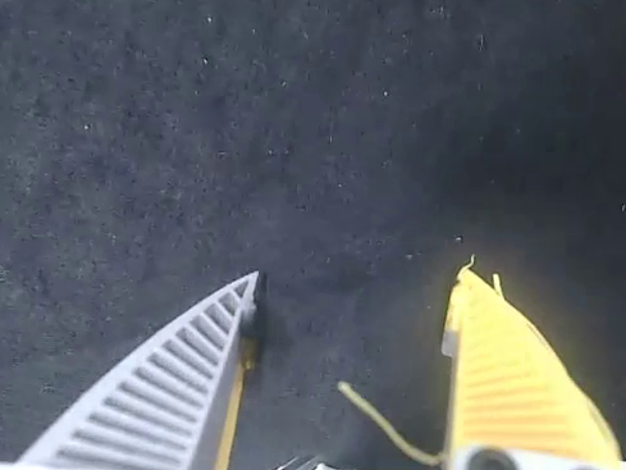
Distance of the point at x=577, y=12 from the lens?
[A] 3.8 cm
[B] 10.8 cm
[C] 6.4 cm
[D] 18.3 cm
D
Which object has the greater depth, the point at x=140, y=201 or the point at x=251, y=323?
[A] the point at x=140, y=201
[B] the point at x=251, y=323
A
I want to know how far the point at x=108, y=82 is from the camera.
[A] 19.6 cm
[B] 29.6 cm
A
